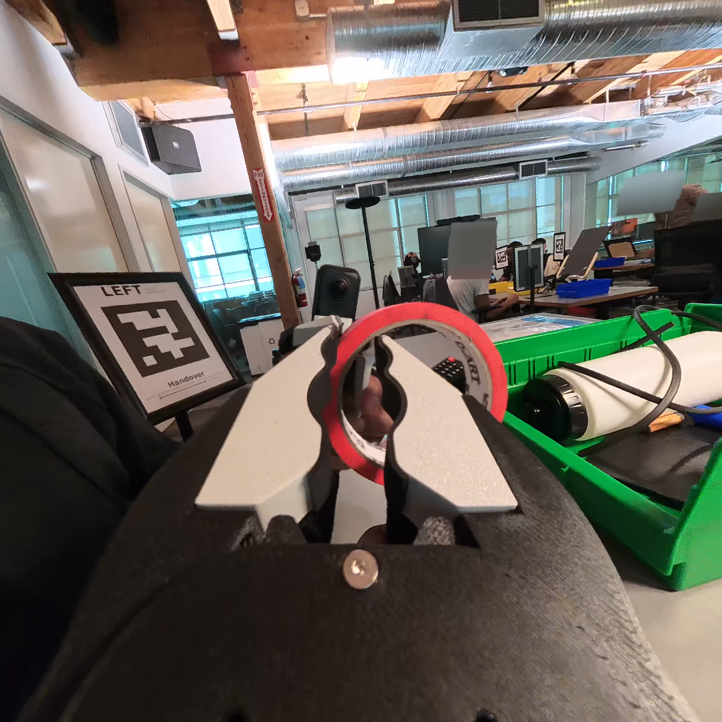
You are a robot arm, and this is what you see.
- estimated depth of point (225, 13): 88.0 inches
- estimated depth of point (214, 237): 187.4 inches
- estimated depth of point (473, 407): 3.6 inches
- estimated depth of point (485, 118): 164.2 inches
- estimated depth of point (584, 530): 2.4 inches
